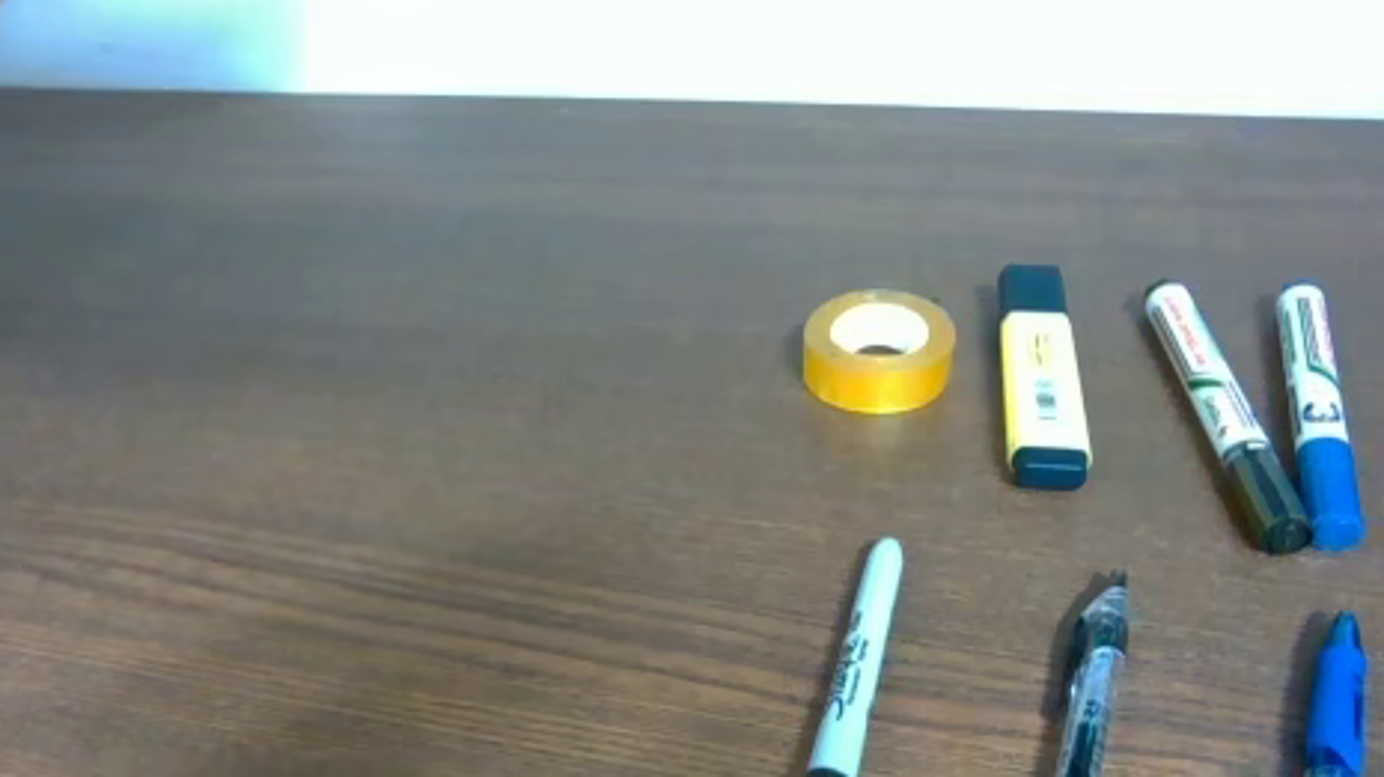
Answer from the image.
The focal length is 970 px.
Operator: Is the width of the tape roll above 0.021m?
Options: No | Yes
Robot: Yes
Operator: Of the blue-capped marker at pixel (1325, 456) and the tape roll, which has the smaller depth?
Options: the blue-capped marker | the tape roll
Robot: the blue-capped marker
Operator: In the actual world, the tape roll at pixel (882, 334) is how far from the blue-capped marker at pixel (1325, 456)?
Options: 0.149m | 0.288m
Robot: 0.149m
